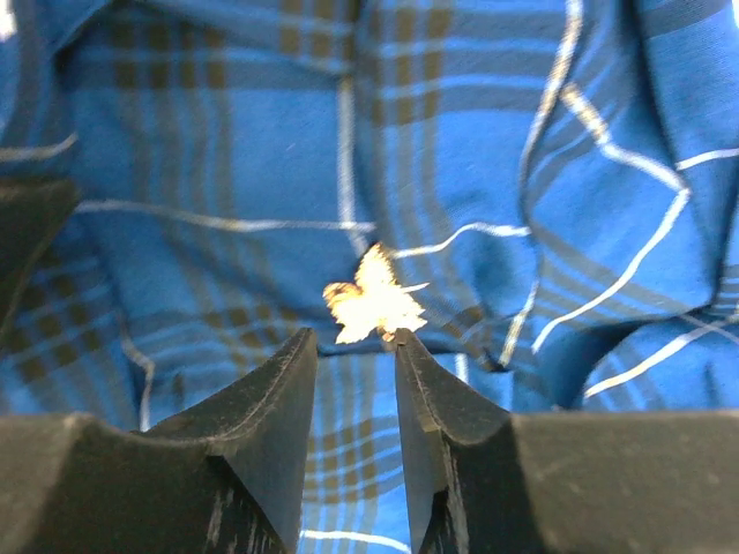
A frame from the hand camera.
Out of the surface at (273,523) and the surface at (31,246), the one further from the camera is the surface at (31,246).
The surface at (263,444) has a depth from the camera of 76 millimeters.
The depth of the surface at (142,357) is 167 millimeters.
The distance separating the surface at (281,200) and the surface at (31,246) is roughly 75 millimeters.
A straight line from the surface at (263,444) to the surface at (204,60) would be 113 millimeters long.
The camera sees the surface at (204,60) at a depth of 133 millimeters.
